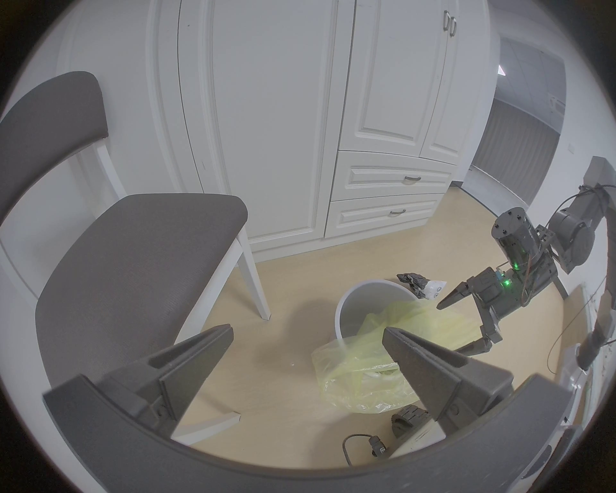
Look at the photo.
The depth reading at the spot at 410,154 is 0.540 meters.
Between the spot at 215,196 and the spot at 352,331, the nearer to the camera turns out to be the spot at 215,196.
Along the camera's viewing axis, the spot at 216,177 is 0.390 meters out.
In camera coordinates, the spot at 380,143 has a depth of 0.474 meters.
